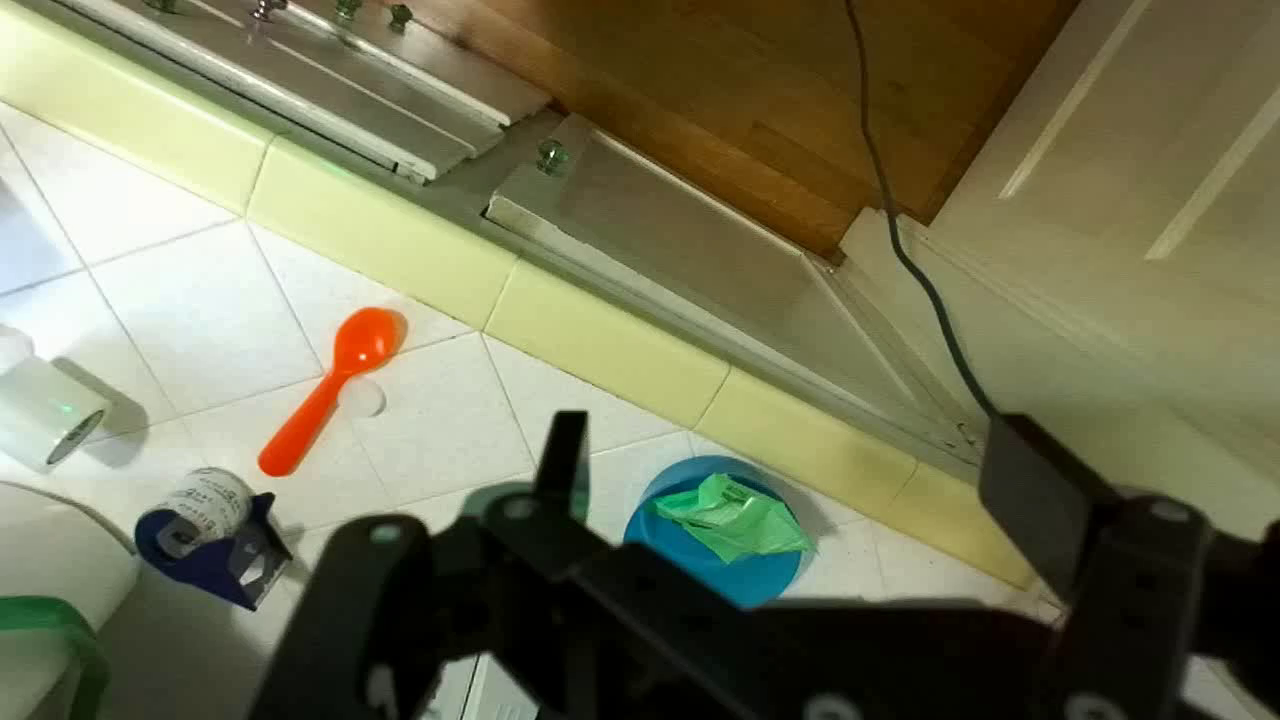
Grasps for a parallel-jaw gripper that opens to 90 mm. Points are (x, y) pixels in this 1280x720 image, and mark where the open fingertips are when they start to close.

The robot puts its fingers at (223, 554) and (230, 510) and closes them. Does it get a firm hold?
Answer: No

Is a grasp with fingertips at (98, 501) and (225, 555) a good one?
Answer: No

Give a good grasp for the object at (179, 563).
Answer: [[147, 505], [265, 535]]

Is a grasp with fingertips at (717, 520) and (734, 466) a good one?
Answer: No

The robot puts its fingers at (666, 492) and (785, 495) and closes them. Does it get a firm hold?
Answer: No

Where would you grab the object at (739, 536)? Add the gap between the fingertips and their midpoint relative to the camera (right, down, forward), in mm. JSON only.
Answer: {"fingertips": [[725, 447], [725, 544]], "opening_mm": 78, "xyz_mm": [55, 91, 497]}

